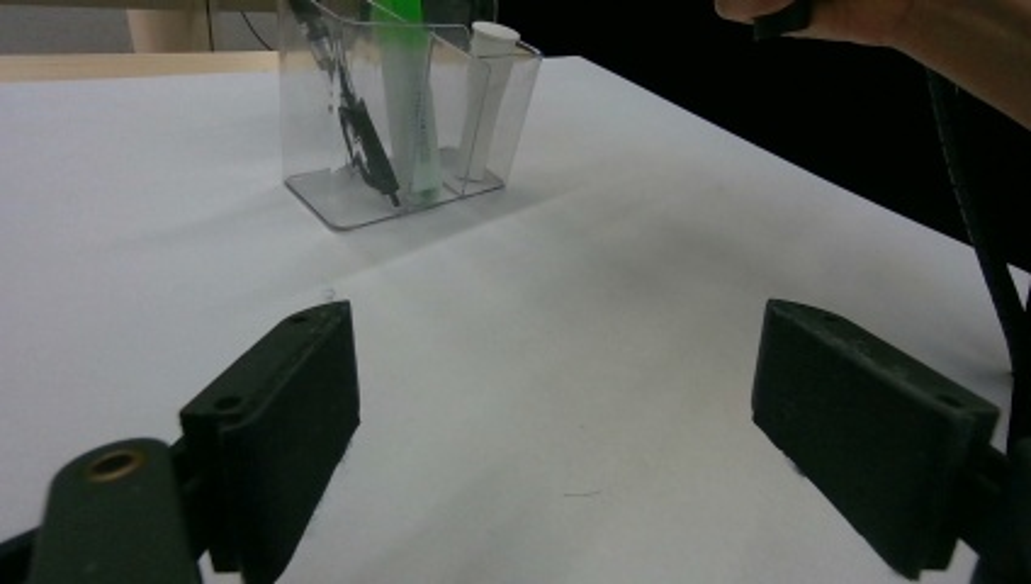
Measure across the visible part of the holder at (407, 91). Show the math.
Real size ~ 13.2 cm
Opposite edges: (280, 115), (524, 115)
Apparent size = 524 - 280 = 244 px
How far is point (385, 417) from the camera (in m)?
0.19
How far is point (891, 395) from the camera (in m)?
0.07
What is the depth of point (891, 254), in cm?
41.7
